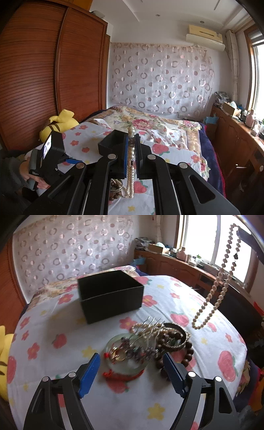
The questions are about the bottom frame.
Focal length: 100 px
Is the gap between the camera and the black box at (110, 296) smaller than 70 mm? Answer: Nope.
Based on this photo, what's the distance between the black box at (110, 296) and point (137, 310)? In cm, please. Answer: Approx. 8.0 cm.
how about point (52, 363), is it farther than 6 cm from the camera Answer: Yep.
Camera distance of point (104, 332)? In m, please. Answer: Approx. 0.183 m.
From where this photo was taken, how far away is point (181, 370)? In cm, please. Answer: Approx. 7.7 cm.
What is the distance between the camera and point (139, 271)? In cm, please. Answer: Approx. 118.4 cm.
